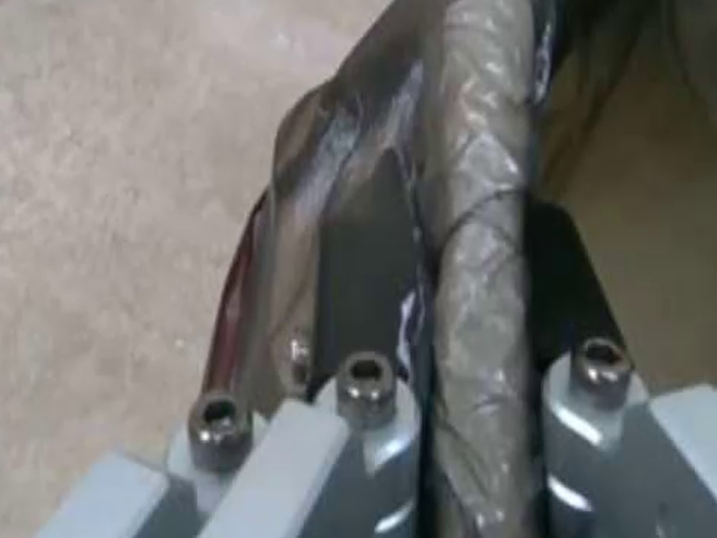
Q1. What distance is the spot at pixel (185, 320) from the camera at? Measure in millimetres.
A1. The camera is 446 millimetres from the spot at pixel (185, 320).

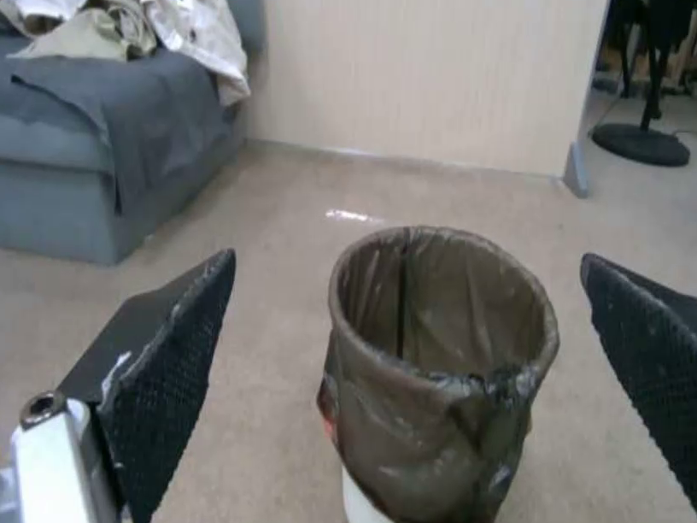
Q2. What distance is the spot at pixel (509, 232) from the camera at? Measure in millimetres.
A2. The camera is 1165 millimetres from the spot at pixel (509, 232).

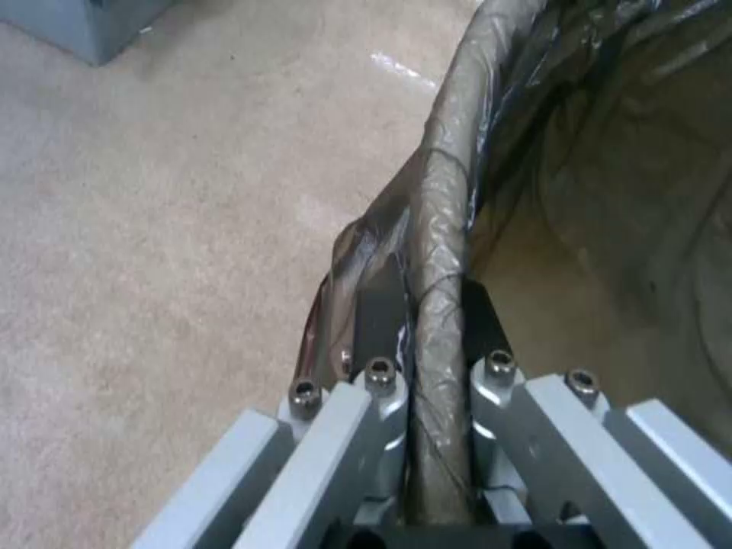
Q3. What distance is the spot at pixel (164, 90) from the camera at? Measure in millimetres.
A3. The camera is 630 millimetres from the spot at pixel (164, 90).

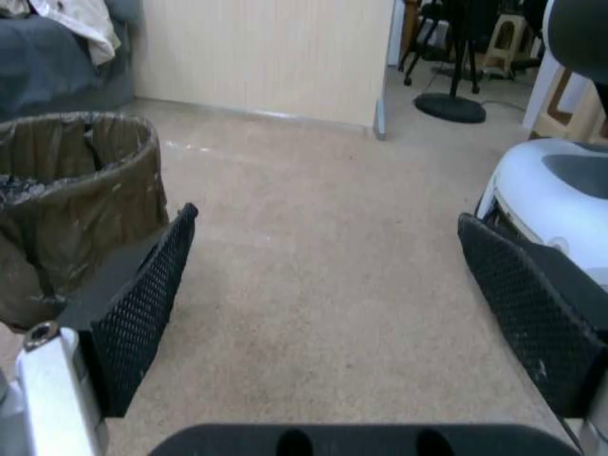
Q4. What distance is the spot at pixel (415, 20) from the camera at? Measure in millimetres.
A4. The camera is 3326 millimetres from the spot at pixel (415, 20).

